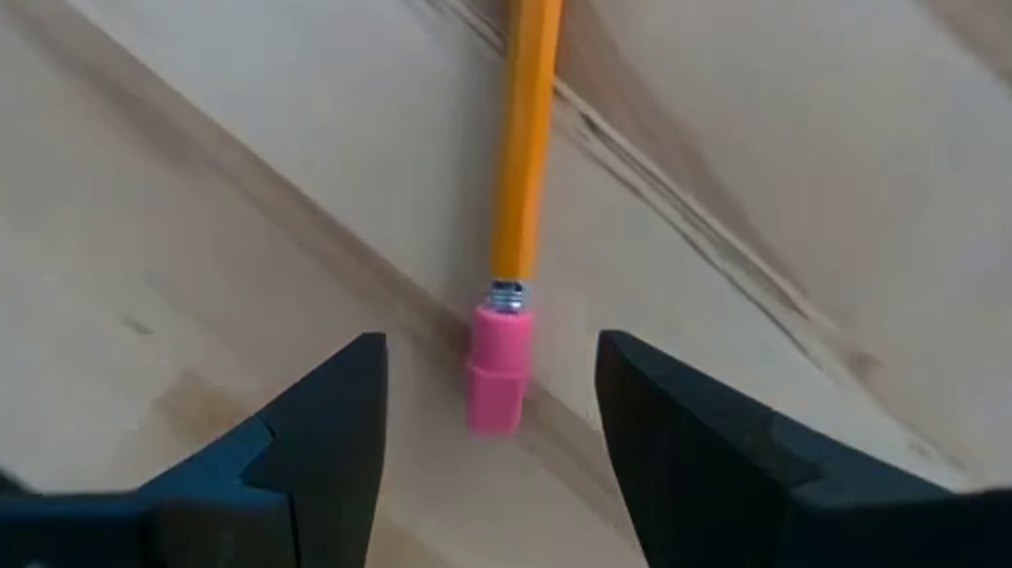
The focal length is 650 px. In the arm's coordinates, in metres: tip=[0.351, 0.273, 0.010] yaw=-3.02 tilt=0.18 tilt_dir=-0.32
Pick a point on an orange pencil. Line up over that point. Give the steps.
Orange pencil: pixel (531, 107)
Spot straight below the gripper: (504, 343)
Error right in the image ≈ 0.003 m
Error up in the image ≈ 0.041 m
Image right, in the arm's axes = (cos(yaw), sin(yaw)) = (cos(-3.02), sin(-3.02)) = (-0.993, -0.121)
Image up, in the arm's axes = (-sin(yaw), cos(yaw)) = (0.121, -0.993)
Move = error right × image right + error up × image up = 0.003 × (-0.993, -0.121) + 0.041 × (0.121, -0.993) = (0.002, -0.041) m
Target = tip + move = (0.351, 0.273) + (0.002, -0.041) = (0.353, 0.232) m
Distance to move = √(0.002² + (-0.041)²) = 0.041 m
Lined up before the move (within 0.02 m)? 0.041 ≥ 0.02, so no
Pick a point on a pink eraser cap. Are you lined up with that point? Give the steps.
Pink eraser cap: pixel (495, 369)
Spot straight below the gripper: (504, 343)
Error right in the image ≈ -0.002 m
Error up in the image ≈ -0.005 m
Image right, in the arm's axes = (cos(yaw), sin(yaw)) = (cos(-3.02), sin(-3.02)) = (-0.993, -0.121)
Image up, in the arm's axes = (-sin(yaw), cos(yaw)) = (0.121, -0.993)
Move = error right × image right + error up × image up = -0.002 × (-0.993, -0.121) + (-0.005) × (0.121, -0.993) = (0.001, 0.005) m
Target = tip + move = (0.351, 0.273) + (0.001, 0.005) = (0.352, 0.278) m
Distance to move = √(0.001² + 0.005²) = 0.005 m
Lined up (within 0.02 m)? 0.005 < 0.02, so yes
